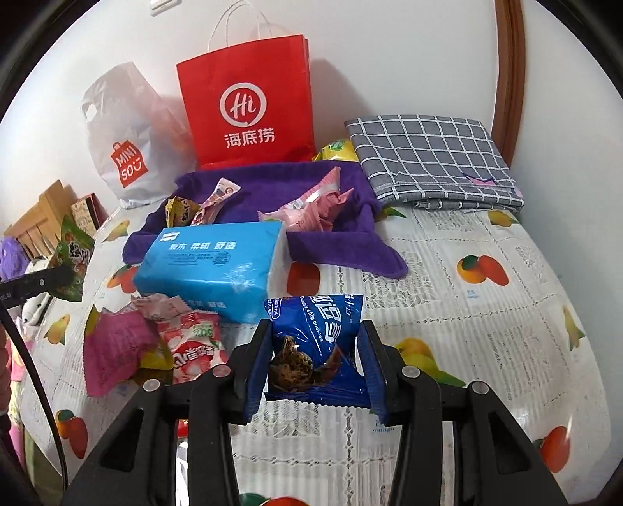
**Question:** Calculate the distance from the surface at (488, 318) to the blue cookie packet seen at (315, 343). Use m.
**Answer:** 0.21

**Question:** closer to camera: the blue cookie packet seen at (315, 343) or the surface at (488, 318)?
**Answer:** blue cookie packet seen at (315, 343)

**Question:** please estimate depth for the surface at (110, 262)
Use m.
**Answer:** 0.30

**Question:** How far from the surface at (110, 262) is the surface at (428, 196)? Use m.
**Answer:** 0.53

